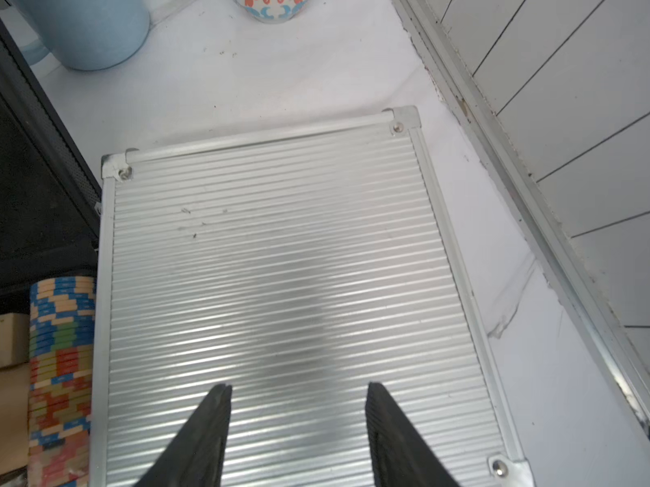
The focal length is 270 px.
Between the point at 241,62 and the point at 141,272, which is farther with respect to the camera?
the point at 241,62

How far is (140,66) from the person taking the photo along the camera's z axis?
10.11 inches

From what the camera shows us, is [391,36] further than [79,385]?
Yes

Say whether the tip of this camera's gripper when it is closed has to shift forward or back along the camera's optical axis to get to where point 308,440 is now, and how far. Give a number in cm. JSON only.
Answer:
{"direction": "forward", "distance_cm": 3.9}

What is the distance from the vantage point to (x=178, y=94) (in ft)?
0.83

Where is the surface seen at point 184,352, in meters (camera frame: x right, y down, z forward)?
(-0.075, 0.054, 0.138)

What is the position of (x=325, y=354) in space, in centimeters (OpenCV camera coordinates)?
(-0.1, 5.5, 14.6)

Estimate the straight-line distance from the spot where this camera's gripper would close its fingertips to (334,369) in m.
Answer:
0.05

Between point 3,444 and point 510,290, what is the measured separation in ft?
1.13

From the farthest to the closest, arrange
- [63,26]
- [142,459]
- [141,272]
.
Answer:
[63,26] > [141,272] > [142,459]

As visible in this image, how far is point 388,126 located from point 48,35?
30.0cm

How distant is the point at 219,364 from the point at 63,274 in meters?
0.13

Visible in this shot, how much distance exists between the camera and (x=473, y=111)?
309mm

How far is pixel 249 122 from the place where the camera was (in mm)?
249

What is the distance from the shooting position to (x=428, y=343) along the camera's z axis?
15.2 cm

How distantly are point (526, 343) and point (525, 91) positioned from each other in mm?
222

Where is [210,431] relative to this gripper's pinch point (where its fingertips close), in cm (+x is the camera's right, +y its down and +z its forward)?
(-2.3, -0.3, -2.3)

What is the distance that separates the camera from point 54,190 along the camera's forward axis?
0.503 ft

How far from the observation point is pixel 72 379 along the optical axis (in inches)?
5.82

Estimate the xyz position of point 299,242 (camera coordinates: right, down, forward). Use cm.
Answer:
(-1.6, -0.1, 16.0)

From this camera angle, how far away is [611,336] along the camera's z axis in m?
0.25

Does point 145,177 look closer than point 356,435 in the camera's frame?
No

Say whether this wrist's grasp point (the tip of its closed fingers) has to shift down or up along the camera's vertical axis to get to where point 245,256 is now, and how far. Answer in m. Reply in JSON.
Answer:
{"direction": "up", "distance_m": 0.043}

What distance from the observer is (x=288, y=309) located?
150mm

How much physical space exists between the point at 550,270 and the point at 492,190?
80 mm

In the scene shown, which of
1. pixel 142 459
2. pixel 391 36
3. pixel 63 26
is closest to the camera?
pixel 142 459

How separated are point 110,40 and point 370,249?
29.3 centimetres
